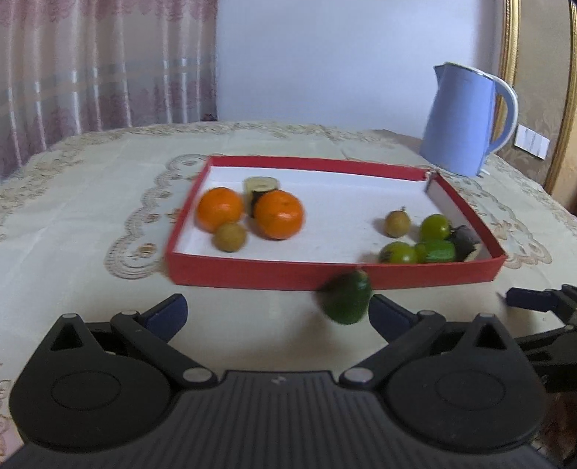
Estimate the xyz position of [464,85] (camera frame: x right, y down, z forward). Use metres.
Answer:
(0.354, -0.291, 0.405)

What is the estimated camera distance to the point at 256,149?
45.9cm

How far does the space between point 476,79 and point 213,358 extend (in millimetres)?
609

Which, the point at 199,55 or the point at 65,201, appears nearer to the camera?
the point at 65,201

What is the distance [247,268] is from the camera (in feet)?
0.627

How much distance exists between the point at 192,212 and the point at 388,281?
7.43 inches

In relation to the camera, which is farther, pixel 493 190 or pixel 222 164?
pixel 493 190

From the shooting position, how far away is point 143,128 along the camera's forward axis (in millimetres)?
548

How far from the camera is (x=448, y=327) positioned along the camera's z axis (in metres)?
0.084

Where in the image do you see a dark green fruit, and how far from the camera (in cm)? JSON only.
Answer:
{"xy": [346, 299], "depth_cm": 18.0}

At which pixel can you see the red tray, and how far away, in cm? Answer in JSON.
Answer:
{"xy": [249, 274], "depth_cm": 19.5}

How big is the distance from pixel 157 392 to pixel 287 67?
1.254 metres

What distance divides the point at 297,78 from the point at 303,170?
0.931 metres

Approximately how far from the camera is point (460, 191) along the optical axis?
413 millimetres

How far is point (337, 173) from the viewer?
354 millimetres

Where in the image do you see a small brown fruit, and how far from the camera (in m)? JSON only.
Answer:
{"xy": [229, 236], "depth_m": 0.225}

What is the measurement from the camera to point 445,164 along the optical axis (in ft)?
1.631

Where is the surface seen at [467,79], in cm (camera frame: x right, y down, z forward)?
(35.7, -30.2, 39.3)

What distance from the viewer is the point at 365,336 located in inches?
7.14

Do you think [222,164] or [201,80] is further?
[201,80]
